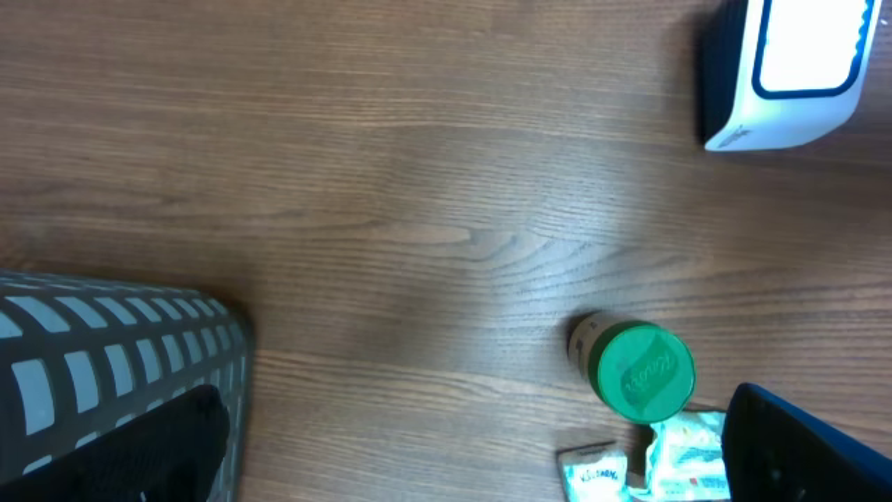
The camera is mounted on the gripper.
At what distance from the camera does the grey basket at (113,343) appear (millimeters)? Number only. 202
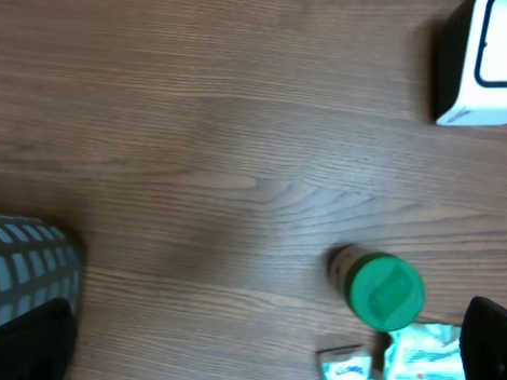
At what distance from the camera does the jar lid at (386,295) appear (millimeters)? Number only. 301
